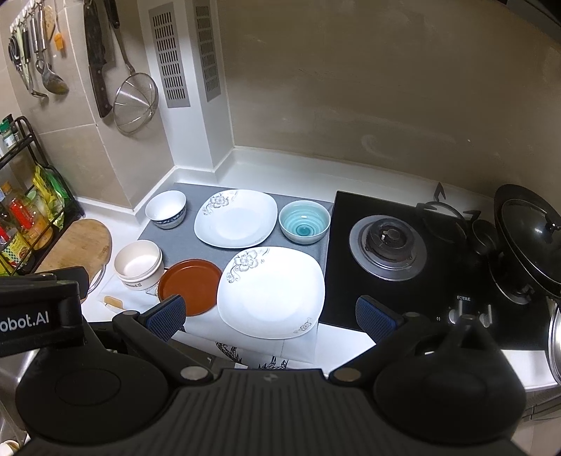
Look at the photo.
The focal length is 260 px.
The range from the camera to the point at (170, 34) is 46.0 cm.
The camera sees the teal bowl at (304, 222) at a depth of 64.4 cm.
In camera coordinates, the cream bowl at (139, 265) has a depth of 55.0 cm.
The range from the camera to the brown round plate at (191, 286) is 51.9 cm.
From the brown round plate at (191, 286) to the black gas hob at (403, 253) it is 47.2 cm.
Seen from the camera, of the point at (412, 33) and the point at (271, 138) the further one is the point at (271, 138).
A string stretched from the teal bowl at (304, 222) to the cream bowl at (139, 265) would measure 40.9 cm.
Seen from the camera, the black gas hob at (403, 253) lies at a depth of 54.3 cm.
